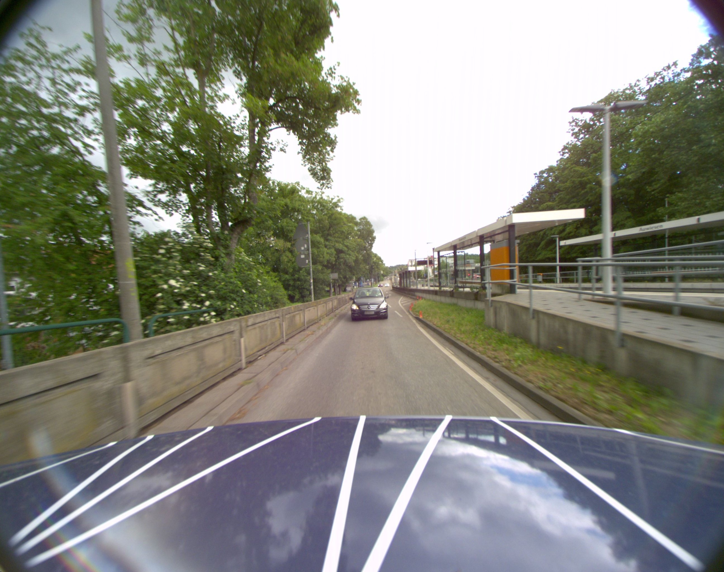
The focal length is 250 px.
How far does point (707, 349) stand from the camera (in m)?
3.11

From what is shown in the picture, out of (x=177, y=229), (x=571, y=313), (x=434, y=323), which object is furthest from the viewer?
(x=434, y=323)

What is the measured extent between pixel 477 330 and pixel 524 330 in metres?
2.31

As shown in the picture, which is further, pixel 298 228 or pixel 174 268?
pixel 298 228

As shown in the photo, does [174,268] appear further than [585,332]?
Yes

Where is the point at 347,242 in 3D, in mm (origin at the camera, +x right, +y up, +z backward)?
(-2032, 5869, -32481)

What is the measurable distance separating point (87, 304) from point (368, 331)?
925 centimetres

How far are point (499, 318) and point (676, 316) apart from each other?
2879mm

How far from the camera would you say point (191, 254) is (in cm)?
800

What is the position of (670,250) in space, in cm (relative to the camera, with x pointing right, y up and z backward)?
(2961, 367, -2450)

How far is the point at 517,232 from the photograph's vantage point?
9.10 m

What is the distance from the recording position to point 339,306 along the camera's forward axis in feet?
58.1

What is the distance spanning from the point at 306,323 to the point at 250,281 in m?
2.73

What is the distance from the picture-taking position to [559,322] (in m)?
4.82

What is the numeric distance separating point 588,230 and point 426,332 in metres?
31.1

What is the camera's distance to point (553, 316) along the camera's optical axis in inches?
210

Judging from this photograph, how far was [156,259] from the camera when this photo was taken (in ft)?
25.9

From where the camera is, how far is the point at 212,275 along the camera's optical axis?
9054mm

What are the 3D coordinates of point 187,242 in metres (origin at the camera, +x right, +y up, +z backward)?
(-6.26, 1.67, -9.07)

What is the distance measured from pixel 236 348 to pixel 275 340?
1774 millimetres

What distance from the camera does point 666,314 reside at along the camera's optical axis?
4451 mm

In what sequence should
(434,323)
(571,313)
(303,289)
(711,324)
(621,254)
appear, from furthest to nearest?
(621,254)
(303,289)
(434,323)
(571,313)
(711,324)
